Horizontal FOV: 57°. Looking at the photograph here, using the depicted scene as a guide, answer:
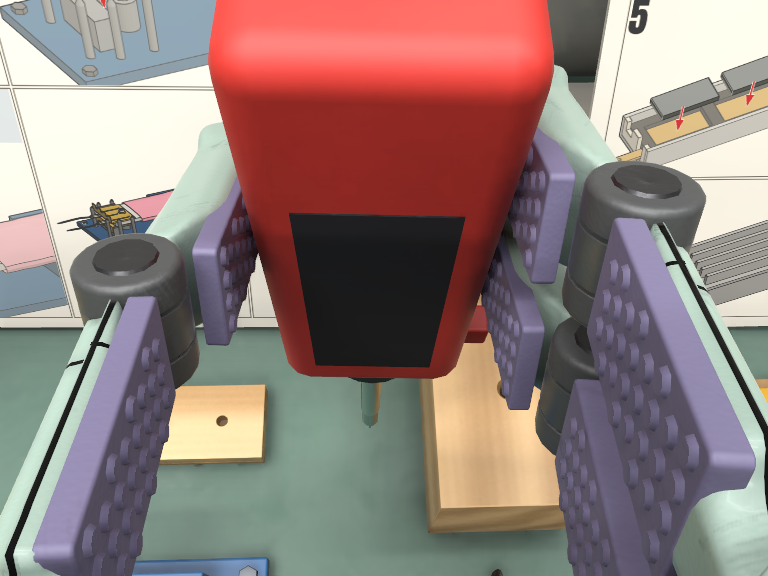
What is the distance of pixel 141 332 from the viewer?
0.085m

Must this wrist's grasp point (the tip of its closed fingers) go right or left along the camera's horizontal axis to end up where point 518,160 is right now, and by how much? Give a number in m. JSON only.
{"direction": "right", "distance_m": 0.019}

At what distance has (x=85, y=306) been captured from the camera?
0.305 feet

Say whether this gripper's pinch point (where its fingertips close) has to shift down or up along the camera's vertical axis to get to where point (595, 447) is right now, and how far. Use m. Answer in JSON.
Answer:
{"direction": "down", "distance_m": 0.035}

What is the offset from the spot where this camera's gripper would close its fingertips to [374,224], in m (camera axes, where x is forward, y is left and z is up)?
(-0.024, 0.000, -0.005)

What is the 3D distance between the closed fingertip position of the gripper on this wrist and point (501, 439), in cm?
20.8

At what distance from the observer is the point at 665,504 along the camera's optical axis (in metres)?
0.062

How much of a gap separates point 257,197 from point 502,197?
3.5 cm

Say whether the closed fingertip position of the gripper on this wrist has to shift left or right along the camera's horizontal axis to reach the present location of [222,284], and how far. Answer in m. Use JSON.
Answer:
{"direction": "left", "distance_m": 0.023}

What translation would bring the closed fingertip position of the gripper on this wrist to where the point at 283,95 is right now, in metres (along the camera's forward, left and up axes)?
(-0.048, 0.010, 0.008)

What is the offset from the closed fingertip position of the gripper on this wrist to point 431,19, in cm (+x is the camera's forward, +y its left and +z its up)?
(-4.9, -0.7, 1.6)

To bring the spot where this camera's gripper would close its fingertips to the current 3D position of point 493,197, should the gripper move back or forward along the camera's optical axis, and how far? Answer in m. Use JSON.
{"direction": "back", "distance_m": 0.029}

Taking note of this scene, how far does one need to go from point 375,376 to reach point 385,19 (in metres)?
0.102

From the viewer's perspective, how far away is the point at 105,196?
1.180ft

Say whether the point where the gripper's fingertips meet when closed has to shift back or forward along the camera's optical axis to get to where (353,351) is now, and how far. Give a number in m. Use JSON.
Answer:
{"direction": "forward", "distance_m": 0.023}

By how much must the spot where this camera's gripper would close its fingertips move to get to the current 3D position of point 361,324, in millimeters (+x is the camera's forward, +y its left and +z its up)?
(10, 3, -22)

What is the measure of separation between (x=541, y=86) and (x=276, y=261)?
2.15 inches

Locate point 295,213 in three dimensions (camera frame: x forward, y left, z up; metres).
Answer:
(0.104, 0.013, 0.011)

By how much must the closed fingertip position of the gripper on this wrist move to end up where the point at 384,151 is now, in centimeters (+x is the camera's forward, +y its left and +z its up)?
(-3.9, -0.1, 0.3)

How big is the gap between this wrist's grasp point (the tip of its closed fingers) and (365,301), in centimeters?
1.7
